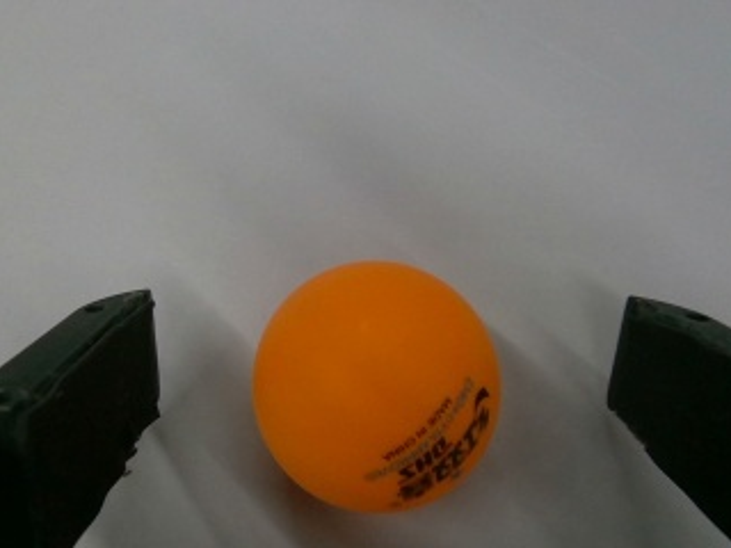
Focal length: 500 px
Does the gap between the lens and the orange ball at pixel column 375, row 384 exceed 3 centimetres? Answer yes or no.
yes

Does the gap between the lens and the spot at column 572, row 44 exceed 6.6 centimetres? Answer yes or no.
yes

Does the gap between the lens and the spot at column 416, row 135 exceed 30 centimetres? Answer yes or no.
no

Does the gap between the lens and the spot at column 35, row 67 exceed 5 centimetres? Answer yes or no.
yes

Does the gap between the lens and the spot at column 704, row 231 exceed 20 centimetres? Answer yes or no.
no

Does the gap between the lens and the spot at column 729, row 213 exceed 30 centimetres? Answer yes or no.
no

